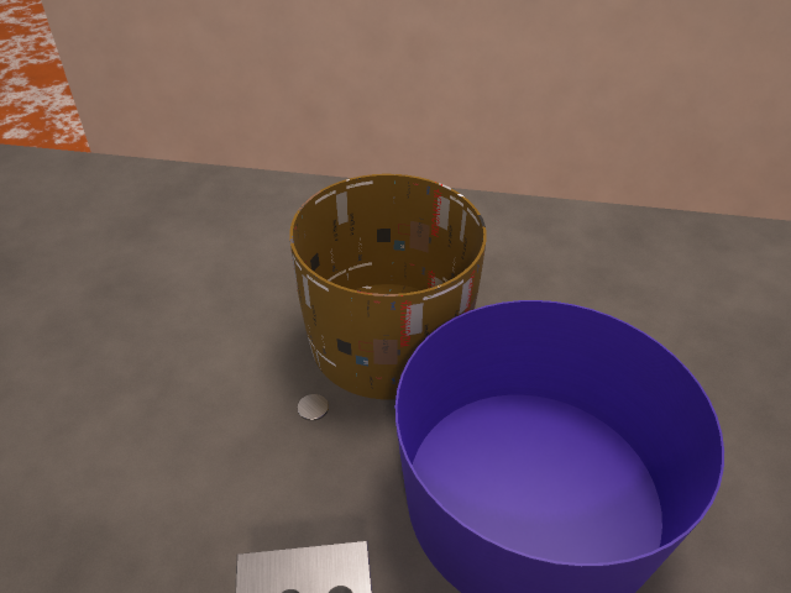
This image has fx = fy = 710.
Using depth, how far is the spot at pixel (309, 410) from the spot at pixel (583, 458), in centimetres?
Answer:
16 cm
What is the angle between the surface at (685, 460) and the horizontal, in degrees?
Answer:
84 degrees
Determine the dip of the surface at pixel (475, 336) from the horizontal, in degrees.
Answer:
85 degrees
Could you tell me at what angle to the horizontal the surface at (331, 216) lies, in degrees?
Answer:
89 degrees
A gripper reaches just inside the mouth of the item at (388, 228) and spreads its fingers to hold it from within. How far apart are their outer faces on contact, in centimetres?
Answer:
11 cm
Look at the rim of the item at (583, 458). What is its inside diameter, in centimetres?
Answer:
15 cm
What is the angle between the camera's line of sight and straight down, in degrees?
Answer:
46 degrees
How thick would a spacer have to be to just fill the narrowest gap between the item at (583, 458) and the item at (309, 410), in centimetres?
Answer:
6 cm
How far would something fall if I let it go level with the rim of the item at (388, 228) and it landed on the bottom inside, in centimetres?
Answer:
9 cm
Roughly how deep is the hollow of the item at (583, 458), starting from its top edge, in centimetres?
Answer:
7 cm
